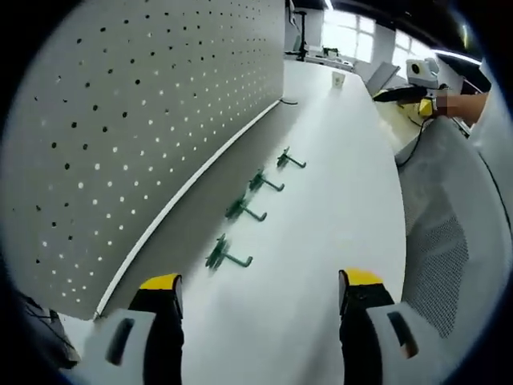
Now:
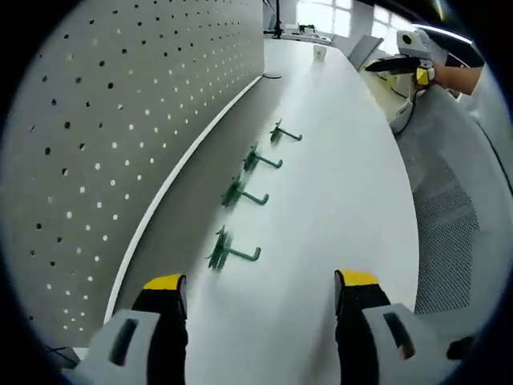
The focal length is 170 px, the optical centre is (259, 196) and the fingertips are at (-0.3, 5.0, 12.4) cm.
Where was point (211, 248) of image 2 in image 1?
[210, 251]
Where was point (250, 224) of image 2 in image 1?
[248, 236]
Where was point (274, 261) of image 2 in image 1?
[267, 268]
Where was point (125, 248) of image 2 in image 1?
[126, 253]
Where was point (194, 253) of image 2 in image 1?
[193, 256]
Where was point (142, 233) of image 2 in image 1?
[144, 241]
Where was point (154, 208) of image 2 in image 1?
[159, 221]
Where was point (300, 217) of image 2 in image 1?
[293, 235]
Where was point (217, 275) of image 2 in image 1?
[212, 275]
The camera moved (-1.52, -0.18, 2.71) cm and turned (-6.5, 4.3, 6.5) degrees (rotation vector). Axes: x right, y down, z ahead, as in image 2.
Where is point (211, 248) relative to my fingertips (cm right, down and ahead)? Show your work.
Same point in image 1: (210, 251)
Lens distortion: too large to triangulate
Depth ≈ 16.4 cm
Right of the camera ≈ -4.9 cm
Down from the camera ≈ 5.4 cm
Offset = (right, down, depth) − fingertips = (-4.9, 5.4, 16.4) − (-0.3, 5.0, 12.4) = (-4.6, 0.4, 4.0) cm
Between the fingers? no
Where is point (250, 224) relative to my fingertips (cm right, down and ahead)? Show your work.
Same point in image 1: (248, 236)
Lens distortion: small
Without the rotation = (248, 236) rotated by (6.5, -4.3, -6.5) degrees = (239, 218)
Shift in x = 239 − 250 = -11 px
Pixels from centre = 239 − 259 = -20 px
Depth = (focal length × move right − pixels from centre × move ahead) ÷ shift = (170 × (-1.52) − (-20) × 2.71) ÷ (-11) = (-258.4 − (-54.2)) ÷ (-11) = -204.2 ÷ (-11) = 18.6 cm
Right of the camera = (x − centre x) × depth ÷ focal length = (250 − 259) × 18.6 ÷ 170 = -1.0 cm
Down from the camera = (y − centre y) × depth ÷ focal length = (224 − 196) × 18.6 ÷ 170 = 3.1 cm
Offset = (right, down, depth) − fingertips = (-1.0, 3.1, 18.6) − (-0.3, 5.0, 12.4) = (-0.7, -1.9, 6.2) cm
Between the fingers? no
